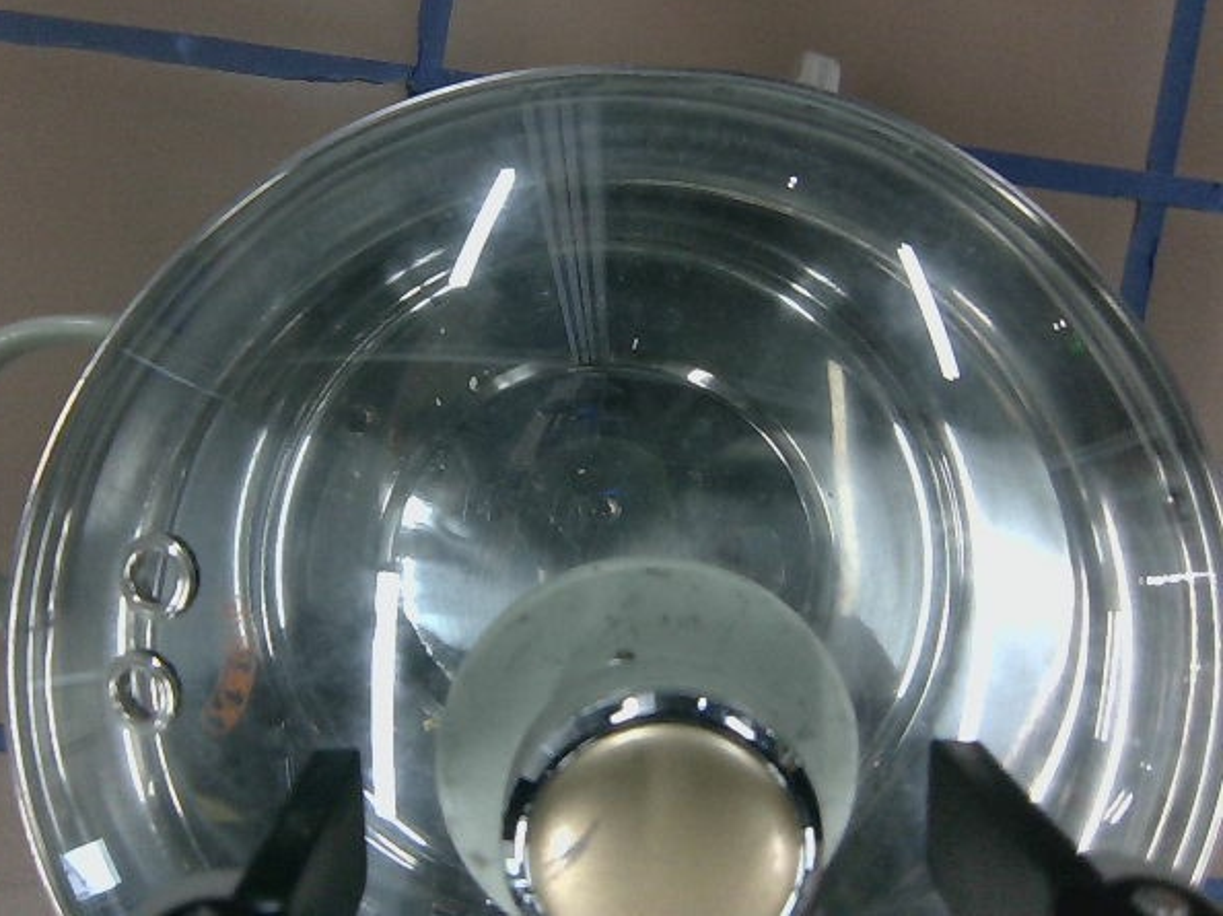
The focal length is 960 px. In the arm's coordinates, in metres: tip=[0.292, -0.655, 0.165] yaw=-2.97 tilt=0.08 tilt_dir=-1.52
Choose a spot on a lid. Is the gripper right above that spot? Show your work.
Lid: pixel (447, 447)
Spot straight below the gripper: (638, 766)
Offset right in the picture: about -0.043 m
Offset up in the picture: about 0.049 m
Picture right, in the arm's axes = (cos(yaw), sin(yaw)) = (cos(-2.97), sin(-2.97)) = (-0.985, -0.171)
Picture up, in the arm's axes = (-sin(yaw), cos(yaw)) = (0.171, -0.985)
Move = offset right * picture right + offset up * picture up = -0.043 * (-0.985, -0.171) + 0.049 * (0.171, -0.985) = (0.051, -0.041) m
Target = tip + move = (0.292, -0.655) + (0.051, -0.041) = (0.343, -0.696) m
Distance to move = sqrt(0.051^2 + (-0.041)^2) = 0.065 m
Lined up (within 0.02 m)? 0.065 >= 0.02, so no
